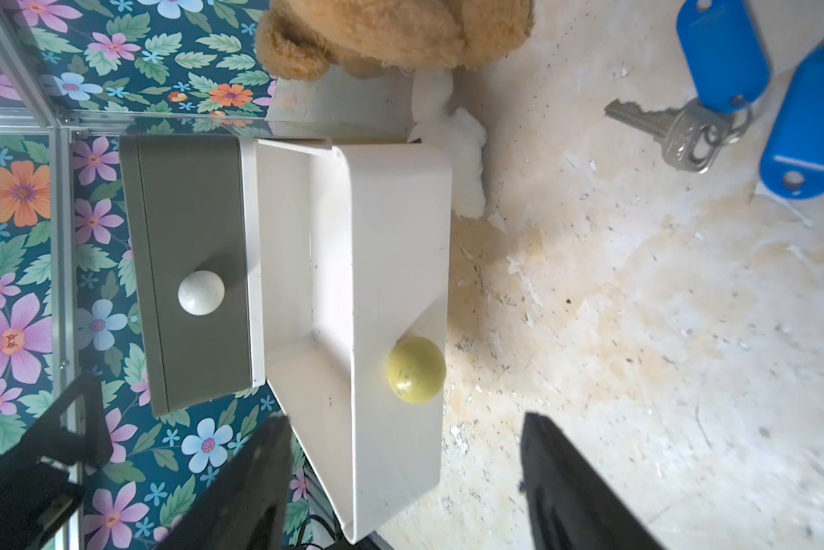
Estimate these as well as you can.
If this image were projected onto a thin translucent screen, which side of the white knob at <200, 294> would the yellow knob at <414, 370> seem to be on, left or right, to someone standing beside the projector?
Right.
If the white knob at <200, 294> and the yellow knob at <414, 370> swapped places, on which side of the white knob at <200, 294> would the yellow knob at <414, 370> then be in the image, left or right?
Left.
